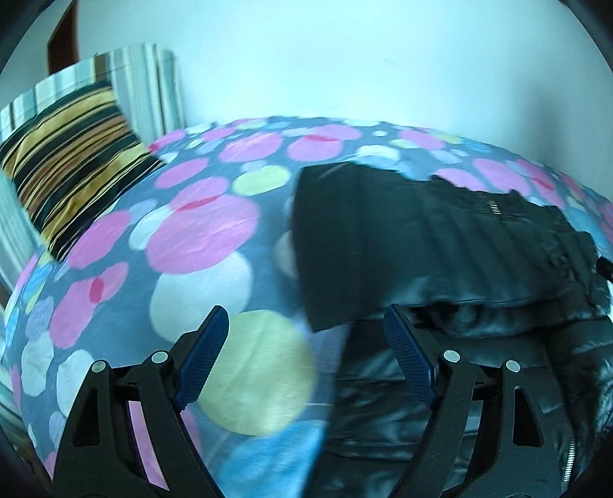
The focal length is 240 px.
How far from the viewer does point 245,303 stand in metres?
0.211

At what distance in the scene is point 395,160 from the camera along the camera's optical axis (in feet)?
1.353

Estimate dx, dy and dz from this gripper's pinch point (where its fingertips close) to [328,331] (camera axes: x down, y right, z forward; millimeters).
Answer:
(36, 18, 59)

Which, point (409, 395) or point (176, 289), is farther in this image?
point (176, 289)

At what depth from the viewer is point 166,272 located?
0.806 ft

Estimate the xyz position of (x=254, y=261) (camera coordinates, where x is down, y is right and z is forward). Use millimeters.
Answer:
(15, -57, 252)

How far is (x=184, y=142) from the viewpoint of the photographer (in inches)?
24.92

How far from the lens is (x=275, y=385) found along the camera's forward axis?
15.4 centimetres

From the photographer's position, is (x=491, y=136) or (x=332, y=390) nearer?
(x=332, y=390)

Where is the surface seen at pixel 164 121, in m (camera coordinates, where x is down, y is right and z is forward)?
(-0.476, -0.540, 0.678)

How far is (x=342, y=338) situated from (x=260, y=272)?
0.107 metres

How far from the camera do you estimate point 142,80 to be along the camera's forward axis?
0.508 m

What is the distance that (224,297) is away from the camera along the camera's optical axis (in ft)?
0.714

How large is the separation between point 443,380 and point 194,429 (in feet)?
0.565

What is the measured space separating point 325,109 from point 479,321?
0.697m

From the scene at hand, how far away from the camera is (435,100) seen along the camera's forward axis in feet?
1.661

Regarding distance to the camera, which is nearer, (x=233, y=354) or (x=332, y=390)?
(x=332, y=390)

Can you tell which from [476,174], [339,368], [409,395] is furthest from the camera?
[476,174]

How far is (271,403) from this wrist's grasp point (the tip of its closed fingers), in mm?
84

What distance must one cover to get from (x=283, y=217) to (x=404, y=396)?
0.249 metres

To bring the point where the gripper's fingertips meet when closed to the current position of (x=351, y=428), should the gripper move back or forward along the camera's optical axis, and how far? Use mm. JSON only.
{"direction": "back", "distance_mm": 19}

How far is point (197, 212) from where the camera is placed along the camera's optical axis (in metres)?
0.336

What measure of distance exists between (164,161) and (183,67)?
1.500 ft

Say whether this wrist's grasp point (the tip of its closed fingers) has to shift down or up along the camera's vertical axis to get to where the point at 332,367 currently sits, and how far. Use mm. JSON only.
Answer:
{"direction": "down", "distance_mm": 57}

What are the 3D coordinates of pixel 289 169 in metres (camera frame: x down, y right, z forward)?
(-0.142, -0.033, 0.413)

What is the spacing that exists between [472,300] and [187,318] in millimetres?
244

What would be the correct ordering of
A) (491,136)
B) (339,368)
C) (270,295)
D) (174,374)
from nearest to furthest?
(174,374)
(339,368)
(270,295)
(491,136)
